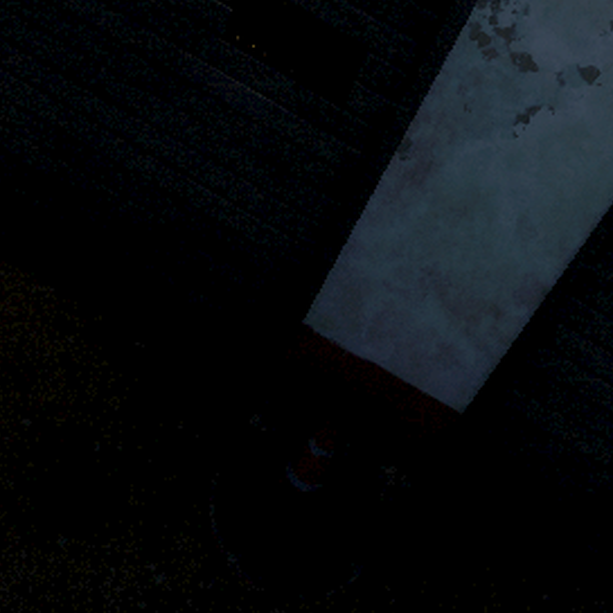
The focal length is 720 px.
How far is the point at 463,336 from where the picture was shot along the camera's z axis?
379cm

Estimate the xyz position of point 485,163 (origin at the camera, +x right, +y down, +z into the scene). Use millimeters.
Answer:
(847, -652, 3239)

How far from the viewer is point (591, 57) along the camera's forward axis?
280 centimetres

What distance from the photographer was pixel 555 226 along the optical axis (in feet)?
10.7

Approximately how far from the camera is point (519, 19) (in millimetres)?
2828

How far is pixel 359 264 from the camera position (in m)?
3.79

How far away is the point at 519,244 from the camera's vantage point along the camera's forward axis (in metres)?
3.40

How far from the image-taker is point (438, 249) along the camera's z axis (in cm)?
357

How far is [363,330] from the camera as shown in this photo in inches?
158

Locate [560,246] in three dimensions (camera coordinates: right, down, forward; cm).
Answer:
(122, -27, 332)

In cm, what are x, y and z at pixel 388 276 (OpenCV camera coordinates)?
(45, -16, 377)

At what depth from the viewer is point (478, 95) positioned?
3079mm
